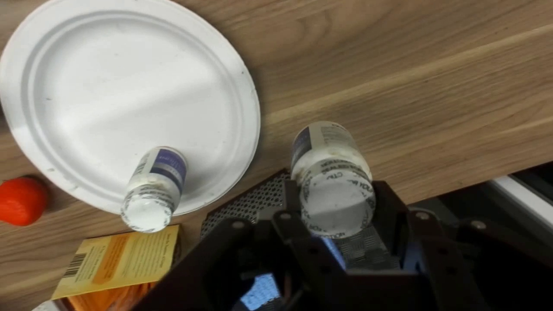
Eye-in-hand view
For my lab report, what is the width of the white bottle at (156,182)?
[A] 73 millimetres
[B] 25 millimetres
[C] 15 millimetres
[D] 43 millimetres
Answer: [D] 43 millimetres
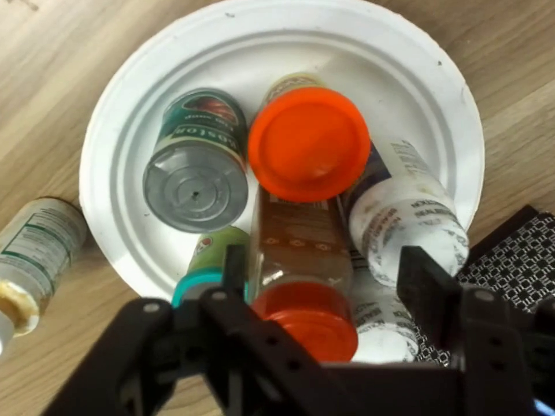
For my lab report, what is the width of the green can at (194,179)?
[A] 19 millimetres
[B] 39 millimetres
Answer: [B] 39 millimetres
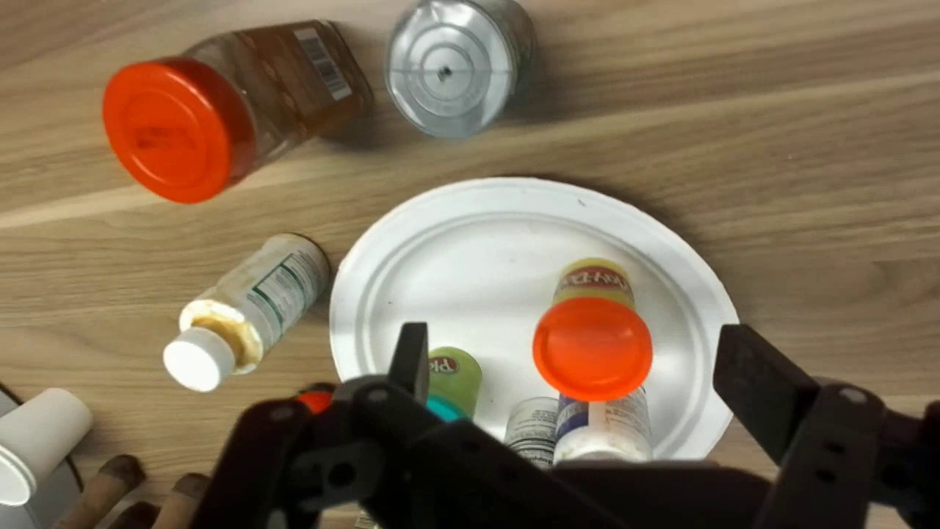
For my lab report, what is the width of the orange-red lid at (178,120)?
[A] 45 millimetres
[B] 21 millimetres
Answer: [A] 45 millimetres
